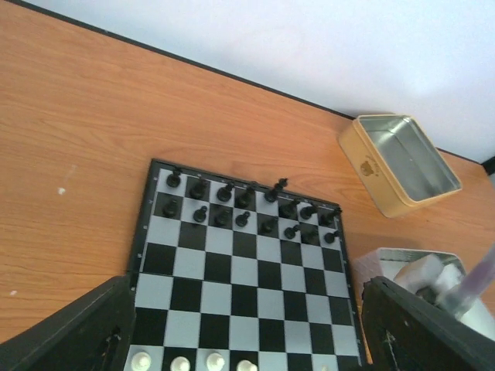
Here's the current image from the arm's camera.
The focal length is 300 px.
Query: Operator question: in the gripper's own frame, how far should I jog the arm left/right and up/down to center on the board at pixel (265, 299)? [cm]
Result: right 1.9, then down 18.2
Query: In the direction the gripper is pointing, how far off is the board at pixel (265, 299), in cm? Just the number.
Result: 17.9
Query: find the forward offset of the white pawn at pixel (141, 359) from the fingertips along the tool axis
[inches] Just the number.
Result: 3.7
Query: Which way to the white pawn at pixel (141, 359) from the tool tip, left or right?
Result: left
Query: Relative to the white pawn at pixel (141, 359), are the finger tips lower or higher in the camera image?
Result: higher
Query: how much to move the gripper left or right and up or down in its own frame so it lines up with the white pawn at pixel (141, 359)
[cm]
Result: left 8.9, then down 16.5
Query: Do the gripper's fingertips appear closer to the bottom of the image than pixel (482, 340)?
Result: no
